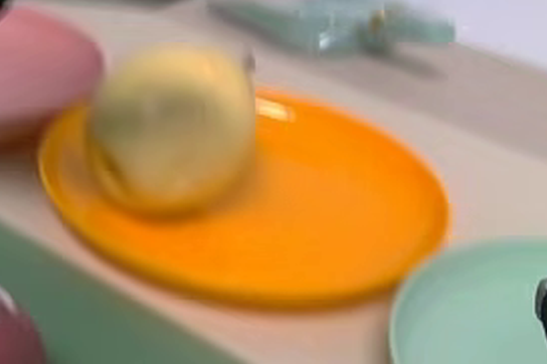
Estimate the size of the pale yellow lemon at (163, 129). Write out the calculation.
Physical size: about 7.2 cm
Edges: (87, 129), (254, 129)
Size in pixels = 254 - 87 = 167 px
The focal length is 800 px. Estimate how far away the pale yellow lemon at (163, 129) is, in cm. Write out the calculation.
Distance from the camera = focal length * physical size / size in pixels = 800 * 7.2 / 167 = 34.5 cm
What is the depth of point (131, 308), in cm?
30.7
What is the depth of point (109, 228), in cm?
34.8
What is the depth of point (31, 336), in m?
0.228
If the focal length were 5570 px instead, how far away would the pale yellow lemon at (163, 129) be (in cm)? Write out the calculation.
Distance from the camera = focal length * physical size / size in pixels = 5570 * 7.2 / 167 = 240.1 cm
